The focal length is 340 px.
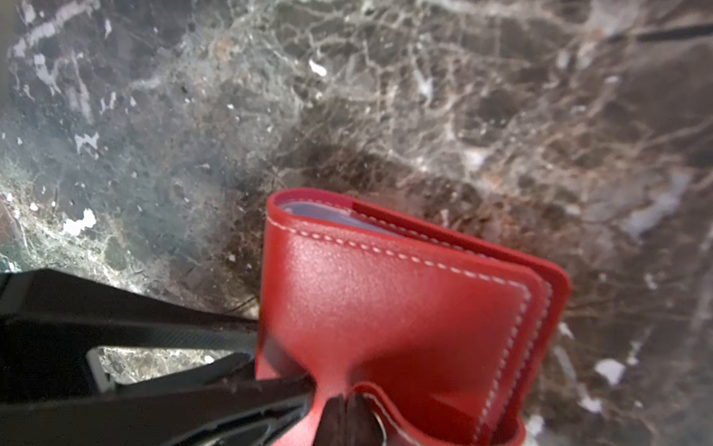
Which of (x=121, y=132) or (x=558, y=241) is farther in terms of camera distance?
(x=121, y=132)

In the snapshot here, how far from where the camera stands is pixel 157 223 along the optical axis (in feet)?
0.468

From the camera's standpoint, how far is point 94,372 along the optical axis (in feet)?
0.319

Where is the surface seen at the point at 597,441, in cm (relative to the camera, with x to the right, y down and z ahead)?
(6.3, 5.3, 9.1)

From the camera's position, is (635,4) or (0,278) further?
(0,278)

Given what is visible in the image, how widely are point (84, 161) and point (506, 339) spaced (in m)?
0.185

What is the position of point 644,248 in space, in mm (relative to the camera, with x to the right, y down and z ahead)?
(64, 5, 77)

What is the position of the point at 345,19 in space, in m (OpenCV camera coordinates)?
(-0.003, -0.051, 0.091)

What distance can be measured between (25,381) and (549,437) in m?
0.144

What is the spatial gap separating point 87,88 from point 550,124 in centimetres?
17.4

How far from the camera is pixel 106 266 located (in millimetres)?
167

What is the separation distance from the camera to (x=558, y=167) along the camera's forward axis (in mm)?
80

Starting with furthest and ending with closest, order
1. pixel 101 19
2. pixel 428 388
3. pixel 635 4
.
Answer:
pixel 101 19 → pixel 428 388 → pixel 635 4

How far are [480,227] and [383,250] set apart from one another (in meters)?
0.028

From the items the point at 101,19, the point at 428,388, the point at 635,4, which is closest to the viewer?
the point at 635,4

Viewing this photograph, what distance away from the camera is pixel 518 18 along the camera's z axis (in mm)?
76

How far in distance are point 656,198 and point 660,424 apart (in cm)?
5.2

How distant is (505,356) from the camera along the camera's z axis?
0.263ft

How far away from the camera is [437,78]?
0.280 feet

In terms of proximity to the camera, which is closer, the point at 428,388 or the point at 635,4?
the point at 635,4

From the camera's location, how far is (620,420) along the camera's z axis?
0.288 feet

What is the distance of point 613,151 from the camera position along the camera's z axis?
75 mm

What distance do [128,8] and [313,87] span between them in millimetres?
83
